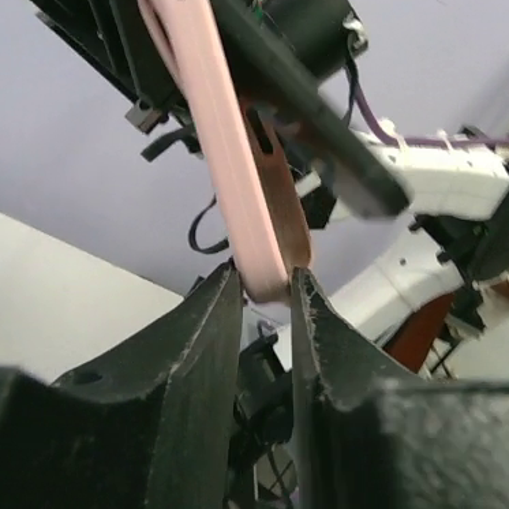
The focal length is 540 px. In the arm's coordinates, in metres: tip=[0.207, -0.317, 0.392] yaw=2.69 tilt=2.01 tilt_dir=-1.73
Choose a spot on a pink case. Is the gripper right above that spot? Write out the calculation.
Pink case: at (270, 243)
Spot straight below the gripper: (263, 276)
Error right in the image ≈ -0.005 m
Error up in the image ≈ -0.007 m (as if seen from straight overhead; perspective puts the point's pixel above the landing spot)
Image right, in the arm's axes = (cos(yaw), sin(yaw)) = (cos(2.69), sin(2.69)) = (-0.900, 0.436)
Image up, in the arm's axes = (-sin(yaw), cos(yaw)) = (-0.436, -0.900)
Move = error right × image right + error up × image up = -0.005 × (-0.900, 0.436) + (-0.007) × (-0.436, -0.900) = (0.008, 0.004) m
Target = tip + move = (0.207, -0.317) + (0.008, 0.004) = (0.215, -0.313) m
Length of the move = √(0.008² + 0.004²) = 0.009 m
Lined up (within 0.02 m)? 0.009 < 0.02, so yes
